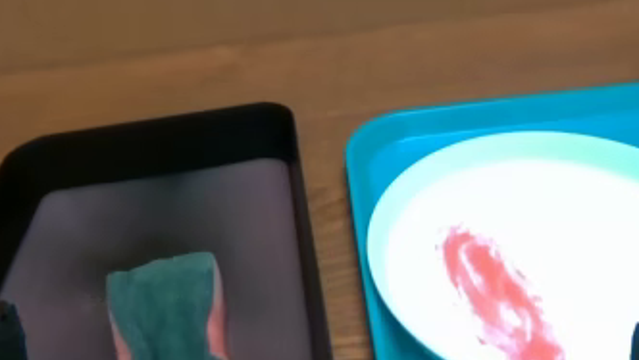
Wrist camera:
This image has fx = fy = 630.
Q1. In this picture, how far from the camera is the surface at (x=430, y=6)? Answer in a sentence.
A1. It's 58.7 cm away.

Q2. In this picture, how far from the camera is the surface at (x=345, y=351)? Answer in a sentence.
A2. It's 30.1 cm away.

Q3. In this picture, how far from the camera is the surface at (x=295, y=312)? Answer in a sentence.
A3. It's 32.0 cm away.

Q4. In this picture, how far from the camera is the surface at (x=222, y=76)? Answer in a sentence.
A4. It's 54.7 cm away.

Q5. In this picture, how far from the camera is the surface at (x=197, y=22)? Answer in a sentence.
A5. It's 58.6 cm away.

